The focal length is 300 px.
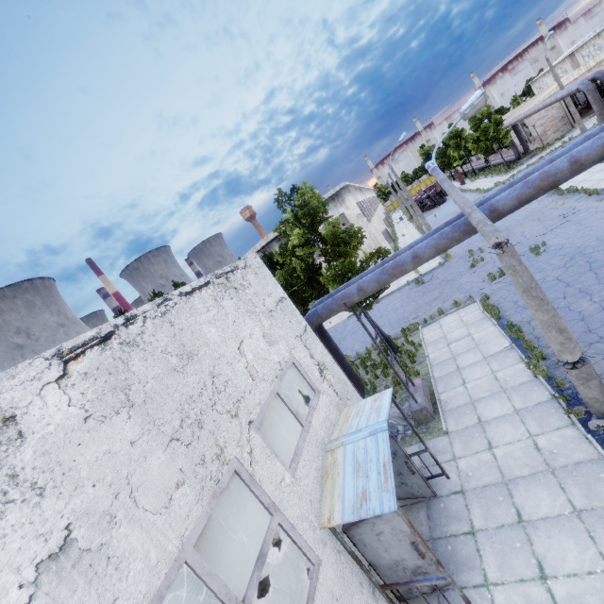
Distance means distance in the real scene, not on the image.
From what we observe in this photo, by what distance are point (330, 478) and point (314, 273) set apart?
9.54m

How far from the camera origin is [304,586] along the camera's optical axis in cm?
793

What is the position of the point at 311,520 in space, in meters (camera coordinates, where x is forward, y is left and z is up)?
(5.50, -0.18, -3.98)

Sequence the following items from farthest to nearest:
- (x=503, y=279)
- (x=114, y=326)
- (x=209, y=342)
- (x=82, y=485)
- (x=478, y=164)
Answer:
1. (x=478, y=164)
2. (x=503, y=279)
3. (x=209, y=342)
4. (x=114, y=326)
5. (x=82, y=485)

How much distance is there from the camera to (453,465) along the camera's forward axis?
838 cm

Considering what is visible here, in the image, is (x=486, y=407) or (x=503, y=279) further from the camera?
(x=503, y=279)

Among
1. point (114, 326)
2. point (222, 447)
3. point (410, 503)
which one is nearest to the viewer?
point (114, 326)

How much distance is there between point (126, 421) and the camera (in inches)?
151

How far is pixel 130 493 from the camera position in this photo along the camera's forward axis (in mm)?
3480

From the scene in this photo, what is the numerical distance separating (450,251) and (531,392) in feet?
61.4

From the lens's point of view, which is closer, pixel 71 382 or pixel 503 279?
pixel 71 382

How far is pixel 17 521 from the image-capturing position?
8.82 ft

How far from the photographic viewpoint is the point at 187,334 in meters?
5.37

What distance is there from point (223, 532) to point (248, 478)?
9.45 meters

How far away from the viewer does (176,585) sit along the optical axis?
1095 cm

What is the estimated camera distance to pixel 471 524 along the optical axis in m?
6.87

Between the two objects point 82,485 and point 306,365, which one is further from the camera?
point 306,365

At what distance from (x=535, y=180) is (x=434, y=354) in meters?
8.18

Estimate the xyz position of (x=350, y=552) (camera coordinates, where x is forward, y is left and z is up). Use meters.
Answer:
(5.72, -0.92, -4.74)

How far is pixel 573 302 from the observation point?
1102 cm

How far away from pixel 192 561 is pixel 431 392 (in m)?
10.1

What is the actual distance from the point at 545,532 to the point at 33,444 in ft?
28.3

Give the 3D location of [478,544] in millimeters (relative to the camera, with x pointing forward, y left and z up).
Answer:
(6457, -3783, -5176)
